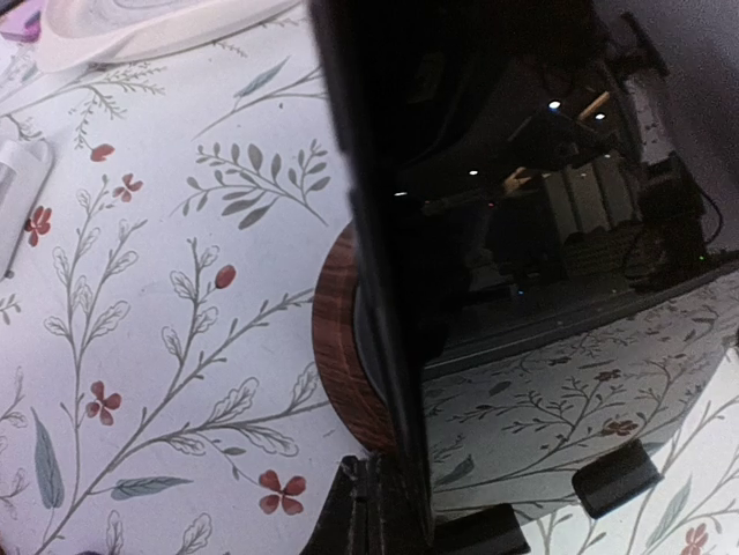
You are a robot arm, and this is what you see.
Q: Report the depth value at the spot at pixel (228, 431). Answer in cm.
A: 9.9
Q: For the spot at pixel (38, 130) and the spot at pixel (101, 471), which is farther from the camera?
A: spot at pixel (38, 130)
Q: Next: the spot at pixel (355, 466) or the spot at pixel (164, 325), which is closer to the camera?
A: spot at pixel (355, 466)
Q: What's the camera's distance to the spot at pixel (610, 515)? Answer in cm.
A: 9.0
Q: Give me the range from the camera to the spot at pixel (52, 374). Answer in cm.
A: 10.1
Q: Estimate how far the spot at pixel (38, 130) lies from the spot at pixel (164, 325) in the physical scene. Answer in cm.
A: 13.0
Q: What's the as-the-crow-flies distance from the spot at pixel (355, 466) to the spot at pixel (228, 431)? Answer in cm.
A: 3.9
